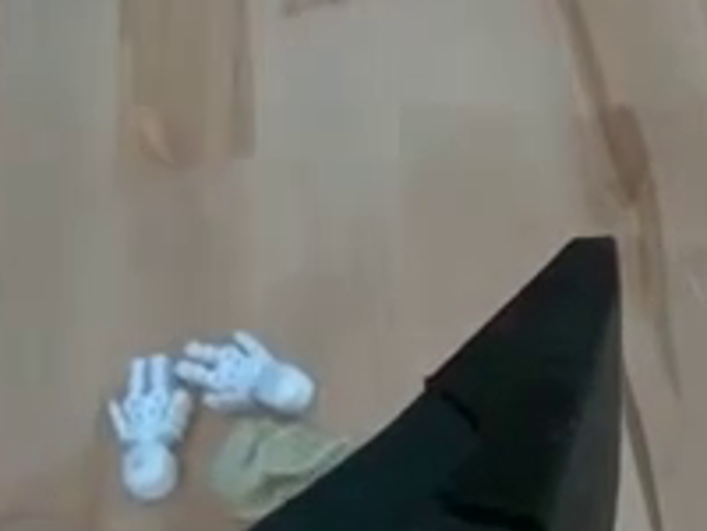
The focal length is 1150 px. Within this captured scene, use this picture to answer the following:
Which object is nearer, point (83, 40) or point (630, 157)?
point (630, 157)

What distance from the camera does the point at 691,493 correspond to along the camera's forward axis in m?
0.268

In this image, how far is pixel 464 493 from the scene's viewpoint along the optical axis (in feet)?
0.210

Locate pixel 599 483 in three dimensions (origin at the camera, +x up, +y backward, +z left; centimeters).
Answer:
(-1.6, -8.4, -1.8)

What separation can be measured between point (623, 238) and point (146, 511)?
5.37 inches

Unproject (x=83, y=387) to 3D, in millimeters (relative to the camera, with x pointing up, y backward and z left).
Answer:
(-31, -333, 68)

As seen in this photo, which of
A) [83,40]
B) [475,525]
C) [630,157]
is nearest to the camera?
[475,525]

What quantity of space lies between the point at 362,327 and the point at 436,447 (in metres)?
0.245

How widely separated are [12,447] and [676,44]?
209 millimetres

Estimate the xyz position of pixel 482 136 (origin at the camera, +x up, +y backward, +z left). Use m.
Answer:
(0.037, -0.330, -0.037)

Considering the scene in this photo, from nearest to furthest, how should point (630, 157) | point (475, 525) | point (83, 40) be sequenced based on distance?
point (475, 525), point (630, 157), point (83, 40)

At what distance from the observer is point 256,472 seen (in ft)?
0.953

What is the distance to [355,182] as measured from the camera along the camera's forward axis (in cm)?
33.6

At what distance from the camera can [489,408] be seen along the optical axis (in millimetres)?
73

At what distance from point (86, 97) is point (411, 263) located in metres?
0.127

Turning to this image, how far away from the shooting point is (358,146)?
0.341 metres

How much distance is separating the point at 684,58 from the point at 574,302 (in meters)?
0.253

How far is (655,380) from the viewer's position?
0.926 ft

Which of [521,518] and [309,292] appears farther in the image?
[309,292]

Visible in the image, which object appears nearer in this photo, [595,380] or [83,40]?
[595,380]

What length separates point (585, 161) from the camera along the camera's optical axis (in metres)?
0.316

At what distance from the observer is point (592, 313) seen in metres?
0.087

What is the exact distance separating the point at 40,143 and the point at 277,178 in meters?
0.080
